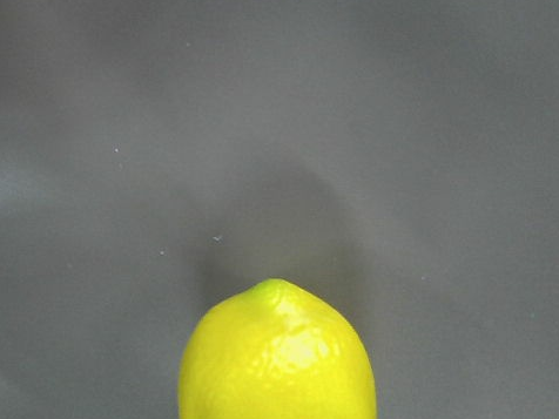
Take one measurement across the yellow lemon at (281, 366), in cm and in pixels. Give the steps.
True size ≈ 6.0 cm
Endpoints: (181, 366), (370, 366)
Size in the image = 370 - 181 = 189 px
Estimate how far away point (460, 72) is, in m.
0.19
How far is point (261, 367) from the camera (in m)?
0.16
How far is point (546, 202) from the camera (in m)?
0.19
